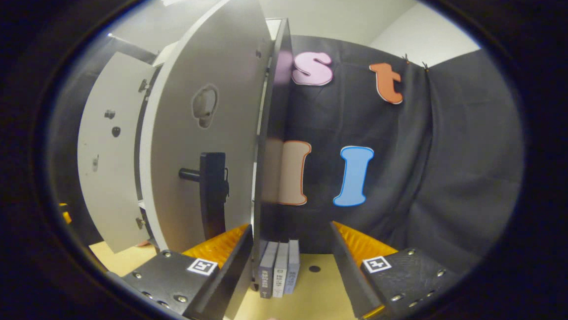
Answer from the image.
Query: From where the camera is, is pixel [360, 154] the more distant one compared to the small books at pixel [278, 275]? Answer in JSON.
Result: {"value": true}
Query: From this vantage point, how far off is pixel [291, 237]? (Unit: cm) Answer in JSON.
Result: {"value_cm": 71.7}
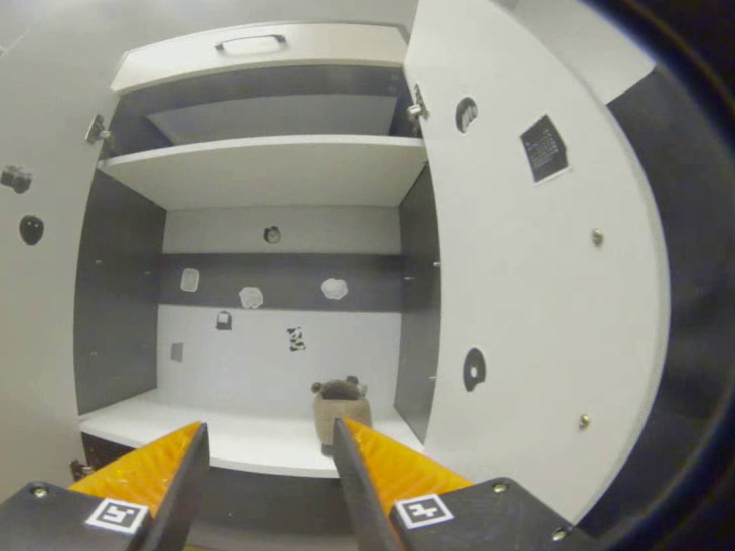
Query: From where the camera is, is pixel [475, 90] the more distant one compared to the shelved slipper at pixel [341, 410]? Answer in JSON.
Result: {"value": false}
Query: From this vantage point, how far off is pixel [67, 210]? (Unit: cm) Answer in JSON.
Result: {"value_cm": 27.0}
